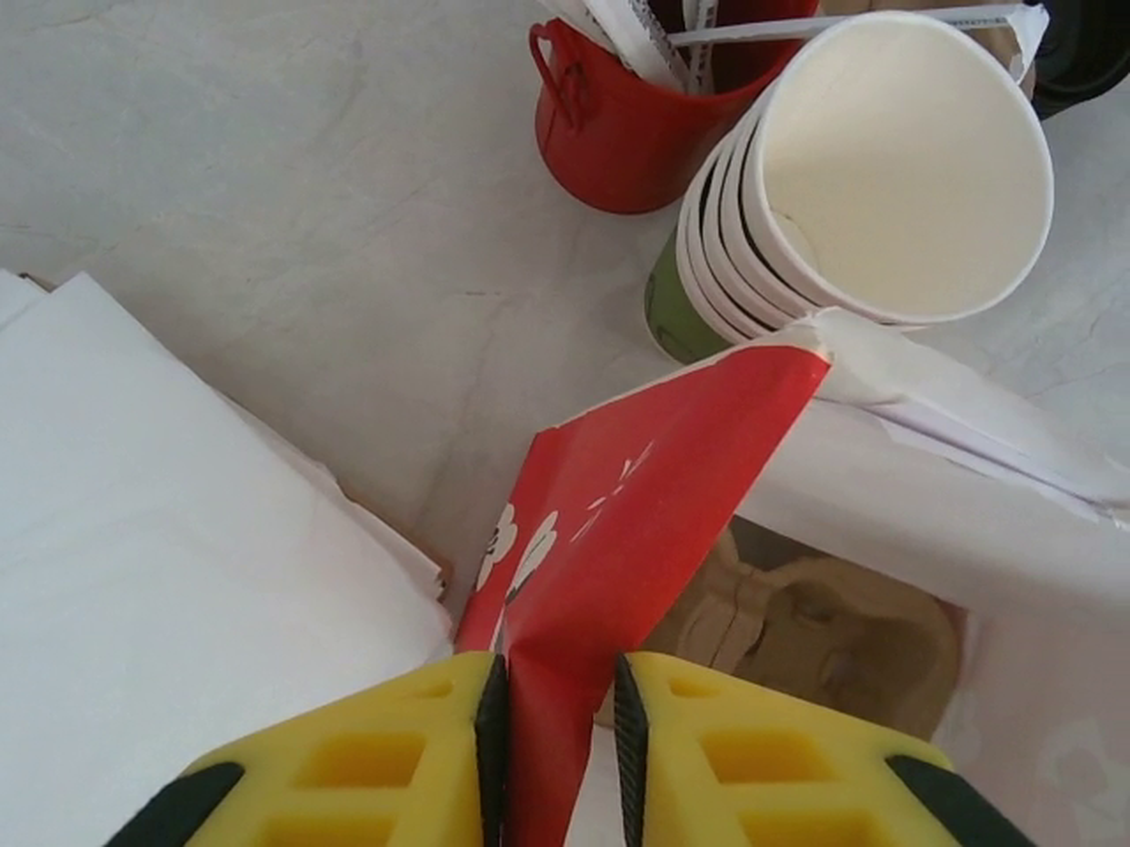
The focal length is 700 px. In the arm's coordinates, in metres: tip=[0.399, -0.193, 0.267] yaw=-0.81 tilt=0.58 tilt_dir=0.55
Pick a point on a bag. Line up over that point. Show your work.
Bag: pixel (622, 509)
Where the gripper would land: (560, 688)
Gap right in the picture ~ 0.009 m
Gap up in the picture ~ 0.024 m
Picture right, in the arm's axes = (cos(yaw), sin(yaw)) = (cos(-0.81), sin(-0.81)) = (0.689, -0.724)
Picture up, in the arm's axes = (-sin(yaw), cos(yaw)) = (0.724, 0.689)
Move = gap right * picture right + gap up * picture up = 0.009 * (0.689, -0.724) + 0.024 * (0.724, 0.689) = (0.024, 0.010) m
Goal = tip + move = (0.399, -0.193) + (0.024, 0.010) = (0.423, -0.183) m
Length of the move = sqrt(0.024**2 + 0.010**2) = 0.026 m
Lined up before the move (within 0.02 m)? 0.026 >= 0.02, so no
